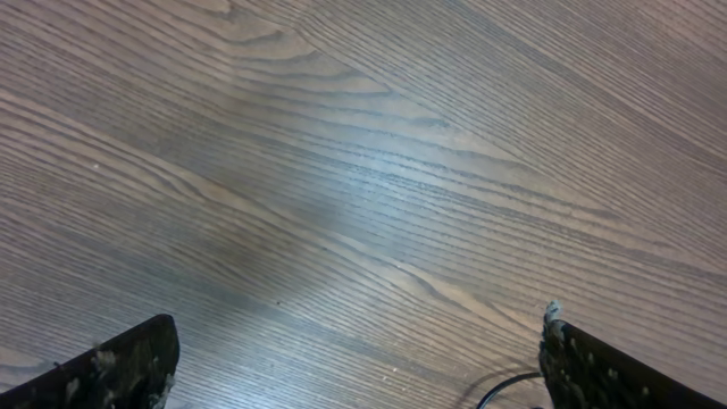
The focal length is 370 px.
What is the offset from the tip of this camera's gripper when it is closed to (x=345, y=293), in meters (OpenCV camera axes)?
(-0.014, 0.037, 0.199)

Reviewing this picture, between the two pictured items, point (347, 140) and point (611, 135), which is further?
point (611, 135)

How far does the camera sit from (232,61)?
0.870 feet

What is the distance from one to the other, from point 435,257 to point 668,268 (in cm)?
24.4

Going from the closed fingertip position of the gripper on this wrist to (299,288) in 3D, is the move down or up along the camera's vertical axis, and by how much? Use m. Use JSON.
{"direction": "down", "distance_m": 0.031}

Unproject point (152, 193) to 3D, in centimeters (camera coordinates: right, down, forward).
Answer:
(-15.1, -0.8, 26.1)

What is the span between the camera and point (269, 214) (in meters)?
0.278

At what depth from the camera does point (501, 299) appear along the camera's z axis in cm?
32.2

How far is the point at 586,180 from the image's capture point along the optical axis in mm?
331

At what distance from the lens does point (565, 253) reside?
0.332 meters

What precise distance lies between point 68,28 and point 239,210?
16.3 cm

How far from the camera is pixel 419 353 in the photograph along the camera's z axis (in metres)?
0.311

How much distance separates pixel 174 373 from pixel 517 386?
12.83 inches

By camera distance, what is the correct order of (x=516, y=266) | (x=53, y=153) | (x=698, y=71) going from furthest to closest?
1. (x=698, y=71)
2. (x=516, y=266)
3. (x=53, y=153)

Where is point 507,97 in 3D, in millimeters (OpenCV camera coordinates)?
(120, -91, 310)

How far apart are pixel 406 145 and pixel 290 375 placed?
204 mm

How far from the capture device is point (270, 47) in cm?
27.0

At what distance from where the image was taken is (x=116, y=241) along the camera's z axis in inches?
10.18

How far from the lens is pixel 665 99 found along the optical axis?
1.121 feet

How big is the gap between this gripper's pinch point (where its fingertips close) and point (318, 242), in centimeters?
19.5

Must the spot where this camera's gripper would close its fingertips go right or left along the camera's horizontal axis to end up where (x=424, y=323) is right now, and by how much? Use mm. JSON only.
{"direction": "right", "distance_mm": 51}

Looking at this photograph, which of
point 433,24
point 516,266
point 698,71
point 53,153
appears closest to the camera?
point 53,153

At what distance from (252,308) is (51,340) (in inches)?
5.38

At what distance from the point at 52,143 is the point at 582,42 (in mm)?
420

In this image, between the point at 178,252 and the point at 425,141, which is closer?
the point at 178,252

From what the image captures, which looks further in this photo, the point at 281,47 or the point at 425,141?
the point at 425,141

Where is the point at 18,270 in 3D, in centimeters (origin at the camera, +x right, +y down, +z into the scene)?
(-23.5, 4.5, 24.8)
